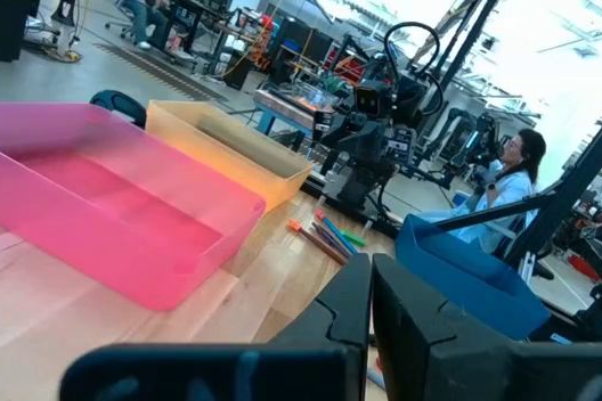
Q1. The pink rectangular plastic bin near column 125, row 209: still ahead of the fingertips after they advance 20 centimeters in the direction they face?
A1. Yes.

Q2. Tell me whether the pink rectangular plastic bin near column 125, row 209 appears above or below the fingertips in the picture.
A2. Above.

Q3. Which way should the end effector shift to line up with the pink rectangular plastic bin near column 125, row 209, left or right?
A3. left

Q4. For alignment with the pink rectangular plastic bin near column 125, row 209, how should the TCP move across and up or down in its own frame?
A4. Left: 25.0 centimeters and down: 8.4 centimeters.

